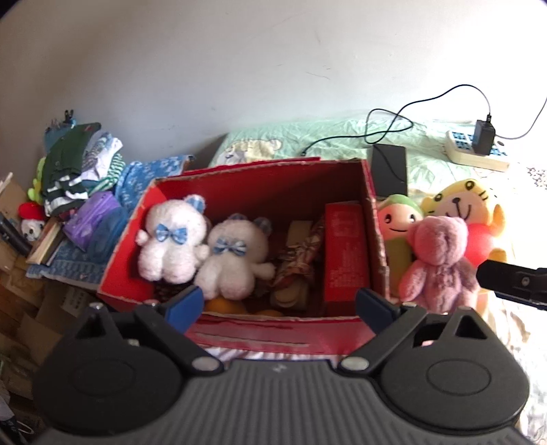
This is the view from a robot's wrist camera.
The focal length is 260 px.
Quick one: pixel column 135, row 335 or the red carton seen at column 345, row 253, which is farther out from the camera? -> the red carton seen at column 345, row 253
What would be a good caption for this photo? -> Plush toys in and around a red box
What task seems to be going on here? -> Sorting plush toys into a box
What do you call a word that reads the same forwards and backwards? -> A word that reads the same both ways is called a palindrome.
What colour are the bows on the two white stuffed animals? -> The bows are light blue.
In this picture, how far from the camera is the spot seen at column 475, row 212? -> 26.0 cm
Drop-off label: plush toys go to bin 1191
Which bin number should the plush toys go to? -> The plush toys should go to bin 1191.
Tell me whether the red cardboard box seen at column 372, row 219 is closer to the camera than the green-capped doll seen at column 398, row 219. -> yes
